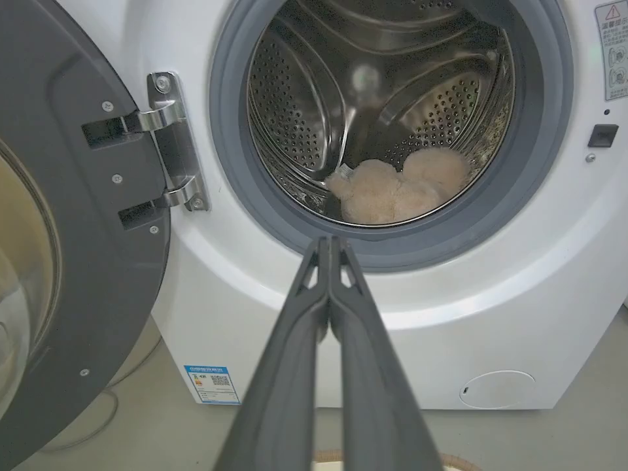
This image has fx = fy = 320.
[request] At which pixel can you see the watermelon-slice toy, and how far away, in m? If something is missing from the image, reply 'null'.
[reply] null
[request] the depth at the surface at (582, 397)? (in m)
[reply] 0.549
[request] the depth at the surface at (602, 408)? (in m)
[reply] 0.530
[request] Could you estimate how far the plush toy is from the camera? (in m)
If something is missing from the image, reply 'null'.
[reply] 0.545
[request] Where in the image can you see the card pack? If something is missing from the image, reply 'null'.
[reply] null
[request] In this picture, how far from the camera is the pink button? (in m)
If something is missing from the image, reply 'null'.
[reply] null
